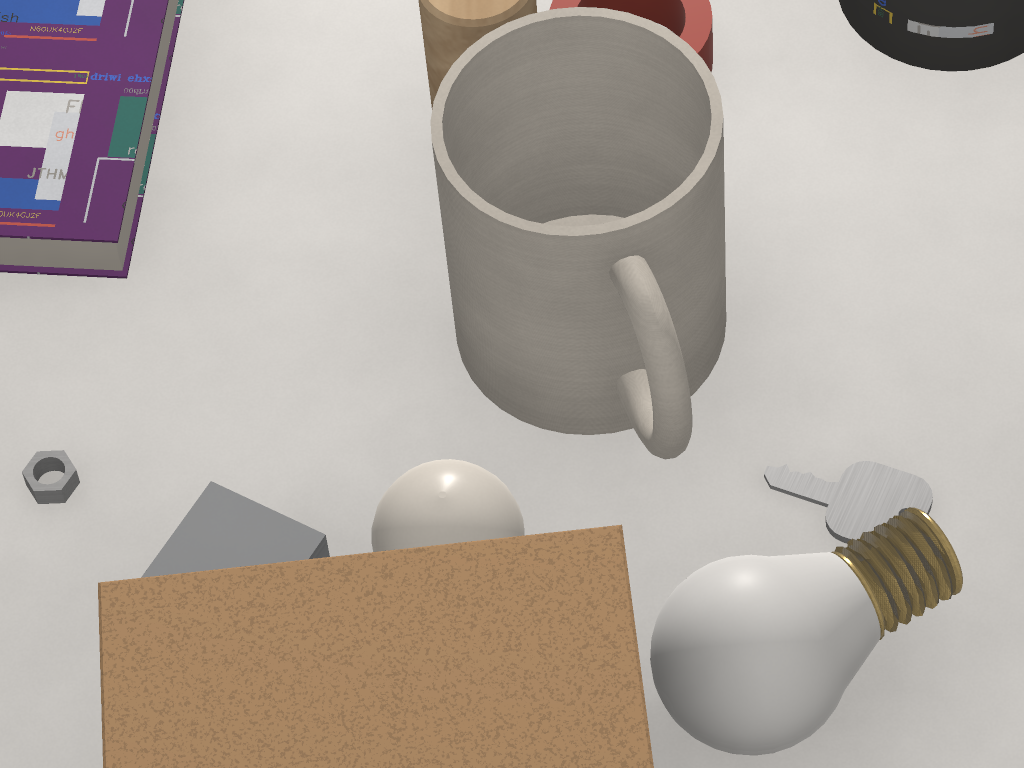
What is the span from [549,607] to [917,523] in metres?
0.118

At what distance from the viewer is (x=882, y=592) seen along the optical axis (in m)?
0.866

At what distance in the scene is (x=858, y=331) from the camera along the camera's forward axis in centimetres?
95.3

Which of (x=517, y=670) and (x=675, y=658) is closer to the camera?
(x=517, y=670)

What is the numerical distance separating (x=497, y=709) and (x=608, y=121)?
0.686ft

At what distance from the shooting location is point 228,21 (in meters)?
1.030

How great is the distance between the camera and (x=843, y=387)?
943 millimetres

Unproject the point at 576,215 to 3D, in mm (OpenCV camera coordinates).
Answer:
(18, -47, 976)

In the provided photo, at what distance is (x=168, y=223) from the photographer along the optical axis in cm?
98.8

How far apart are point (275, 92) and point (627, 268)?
7.12 inches

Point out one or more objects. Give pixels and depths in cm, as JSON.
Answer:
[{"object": "mug", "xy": [584, 159], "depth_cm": 95.5}, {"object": "nut", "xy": [44, 466], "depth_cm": 94.0}]

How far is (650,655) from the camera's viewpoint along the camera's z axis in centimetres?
86.7

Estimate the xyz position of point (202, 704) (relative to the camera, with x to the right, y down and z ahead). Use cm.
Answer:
(-7.1, 7.4, 79.9)

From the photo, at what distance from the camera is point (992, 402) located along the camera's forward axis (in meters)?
0.937

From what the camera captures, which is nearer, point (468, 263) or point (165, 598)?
point (165, 598)

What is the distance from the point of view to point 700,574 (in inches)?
33.94

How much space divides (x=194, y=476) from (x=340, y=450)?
40 mm

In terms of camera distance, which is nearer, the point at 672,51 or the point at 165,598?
the point at 165,598
